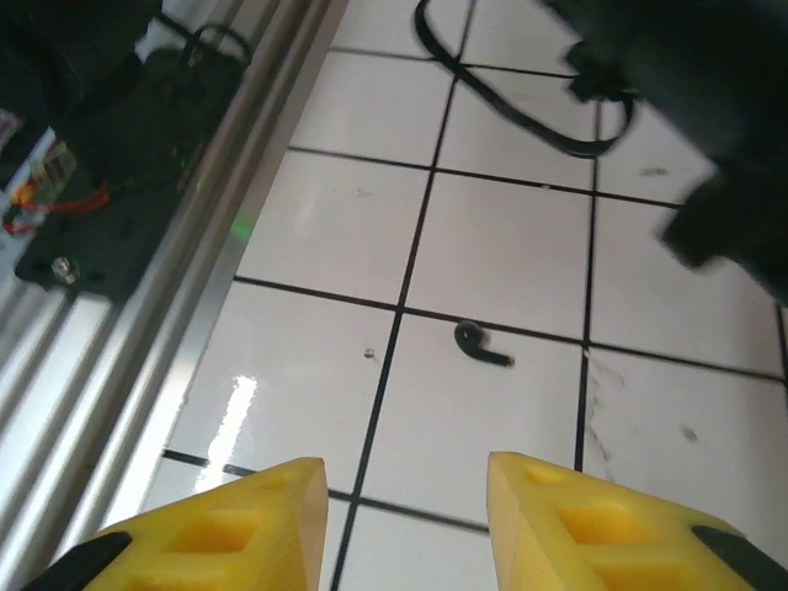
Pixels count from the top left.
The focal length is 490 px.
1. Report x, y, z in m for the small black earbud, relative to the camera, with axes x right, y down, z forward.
(0.040, 0.018, 0.256)
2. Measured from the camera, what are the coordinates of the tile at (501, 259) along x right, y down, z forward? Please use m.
(0.062, -0.024, 0.279)
